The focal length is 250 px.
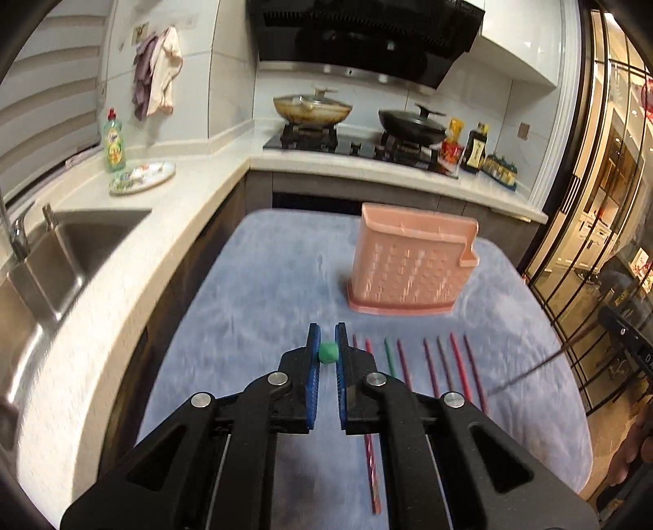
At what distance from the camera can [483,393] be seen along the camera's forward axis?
0.268 m

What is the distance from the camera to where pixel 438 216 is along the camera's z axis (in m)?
0.340

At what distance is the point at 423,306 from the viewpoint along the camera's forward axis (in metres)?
0.373

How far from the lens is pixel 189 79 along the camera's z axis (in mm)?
531

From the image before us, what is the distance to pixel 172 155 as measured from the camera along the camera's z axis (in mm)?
677

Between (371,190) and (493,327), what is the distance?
596mm

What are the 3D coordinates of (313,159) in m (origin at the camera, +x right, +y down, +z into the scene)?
(-0.044, -0.340, 0.760)

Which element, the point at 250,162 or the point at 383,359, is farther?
the point at 250,162

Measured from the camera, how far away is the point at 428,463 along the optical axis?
0.038m

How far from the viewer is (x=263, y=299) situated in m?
0.373

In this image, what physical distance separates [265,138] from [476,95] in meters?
1.214

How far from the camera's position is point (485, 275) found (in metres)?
0.484

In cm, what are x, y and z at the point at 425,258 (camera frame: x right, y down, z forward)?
(12.6, -0.8, 30.8)

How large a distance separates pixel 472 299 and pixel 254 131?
1.147 m

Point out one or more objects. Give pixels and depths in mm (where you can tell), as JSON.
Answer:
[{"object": "green chopstick", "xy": [329, 352]}, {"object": "blue tabletop", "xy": [261, 285], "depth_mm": 394}]

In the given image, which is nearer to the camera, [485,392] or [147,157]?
[485,392]

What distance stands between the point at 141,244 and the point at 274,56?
42.83 inches

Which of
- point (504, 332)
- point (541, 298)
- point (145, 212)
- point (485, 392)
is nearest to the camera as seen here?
point (485, 392)
